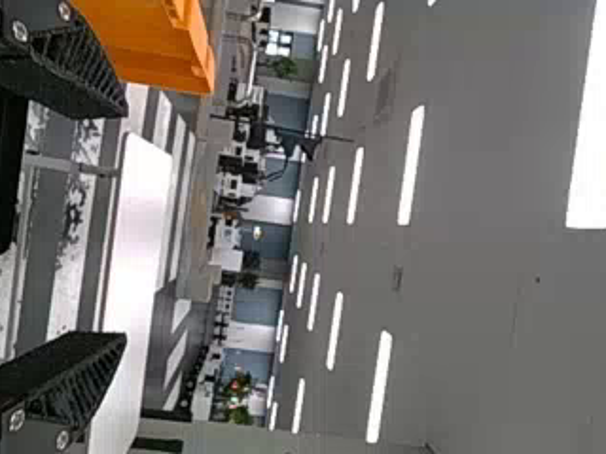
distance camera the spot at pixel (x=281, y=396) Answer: 11.23 m.
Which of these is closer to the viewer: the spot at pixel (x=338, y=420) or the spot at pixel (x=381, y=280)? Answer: The spot at pixel (x=381, y=280).
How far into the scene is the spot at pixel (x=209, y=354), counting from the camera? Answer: 11.98 m.
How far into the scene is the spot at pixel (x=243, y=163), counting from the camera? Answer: 9.62 m.
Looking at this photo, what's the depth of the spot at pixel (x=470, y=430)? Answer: 2.76 m.
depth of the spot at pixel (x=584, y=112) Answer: 2.13 m.
